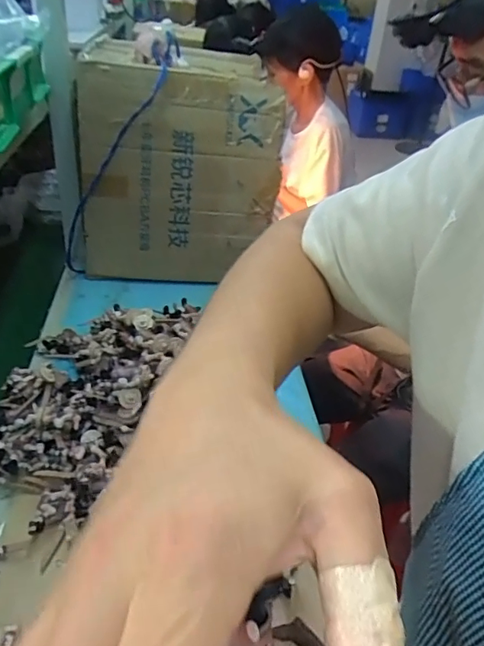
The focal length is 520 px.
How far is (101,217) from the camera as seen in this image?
3.209 feet

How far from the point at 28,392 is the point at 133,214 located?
408mm

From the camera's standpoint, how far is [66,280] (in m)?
1.036

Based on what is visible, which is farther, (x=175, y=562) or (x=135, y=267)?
(x=135, y=267)

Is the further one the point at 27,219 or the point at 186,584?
the point at 27,219

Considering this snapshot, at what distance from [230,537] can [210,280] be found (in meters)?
0.976

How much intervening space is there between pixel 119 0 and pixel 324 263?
5.299 feet

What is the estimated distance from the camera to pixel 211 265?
1.060m

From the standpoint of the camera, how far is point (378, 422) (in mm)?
1009

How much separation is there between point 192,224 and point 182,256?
0.226 ft

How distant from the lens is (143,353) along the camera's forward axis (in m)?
0.679

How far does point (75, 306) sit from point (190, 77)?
469mm

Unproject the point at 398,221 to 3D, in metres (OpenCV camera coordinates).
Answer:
(0.082, -0.053, 0.269)

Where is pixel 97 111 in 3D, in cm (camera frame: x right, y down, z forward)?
(-24.2, -35.4, 86.2)

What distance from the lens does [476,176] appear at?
234 millimetres

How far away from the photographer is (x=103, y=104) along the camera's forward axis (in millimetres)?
871

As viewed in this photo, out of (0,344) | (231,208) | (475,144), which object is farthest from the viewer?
(0,344)

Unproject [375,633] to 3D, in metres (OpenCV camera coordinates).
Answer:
(0.032, 0.076, 0.126)

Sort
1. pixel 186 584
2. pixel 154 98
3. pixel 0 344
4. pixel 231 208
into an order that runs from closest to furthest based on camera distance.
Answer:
pixel 186 584
pixel 154 98
pixel 231 208
pixel 0 344

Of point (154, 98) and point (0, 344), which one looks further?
point (0, 344)

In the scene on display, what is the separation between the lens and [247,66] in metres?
1.167

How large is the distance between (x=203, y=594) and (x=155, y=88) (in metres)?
0.914

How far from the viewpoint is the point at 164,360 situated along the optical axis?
0.648 metres
